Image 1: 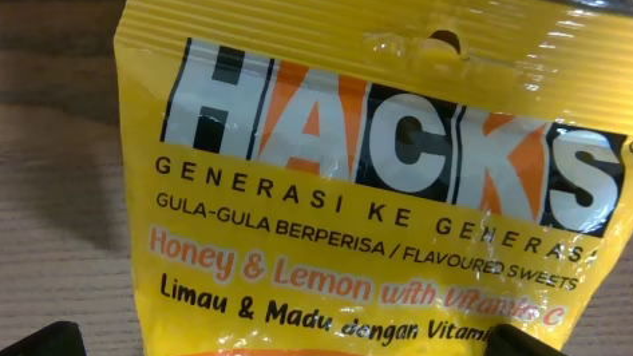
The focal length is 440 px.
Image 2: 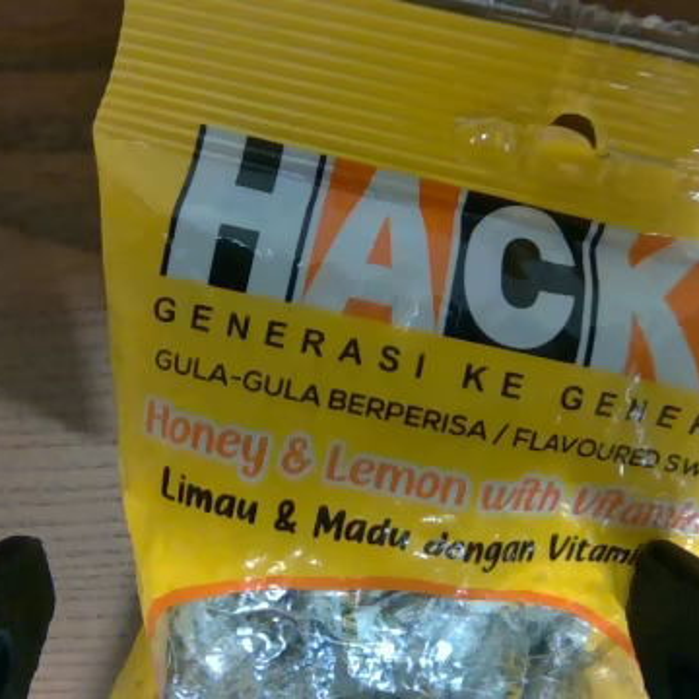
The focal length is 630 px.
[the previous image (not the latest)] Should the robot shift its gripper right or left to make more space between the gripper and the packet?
left
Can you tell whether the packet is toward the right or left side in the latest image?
right
